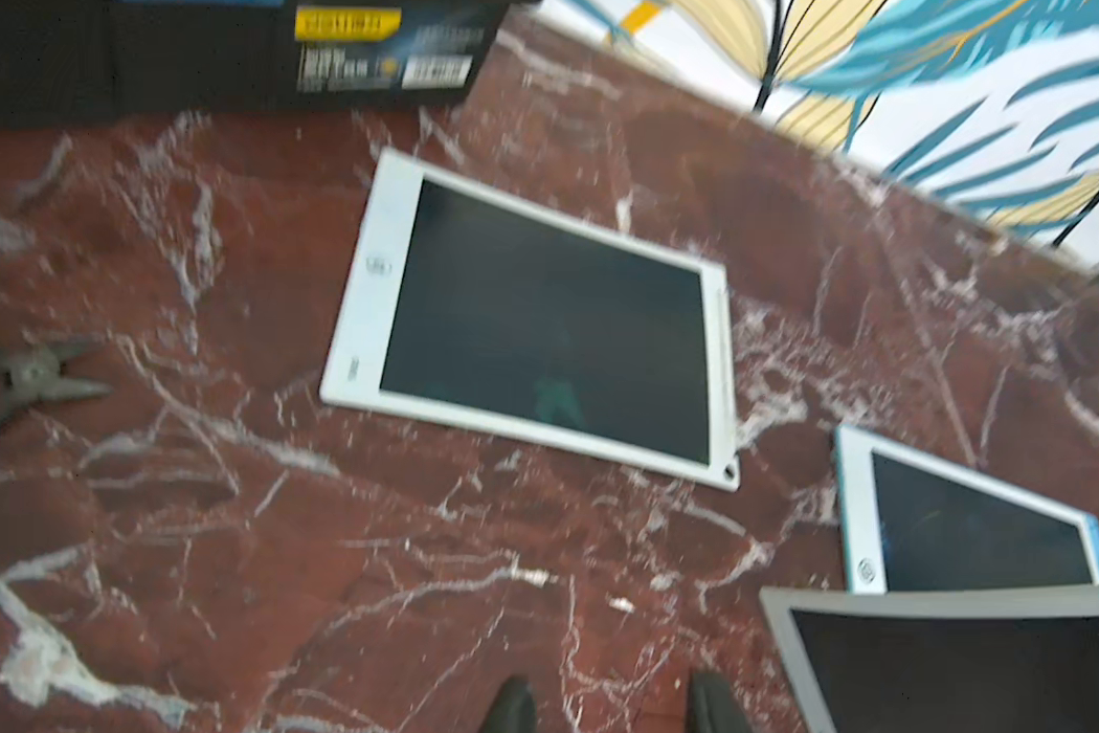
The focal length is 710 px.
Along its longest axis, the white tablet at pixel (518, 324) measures 25 centimetres.
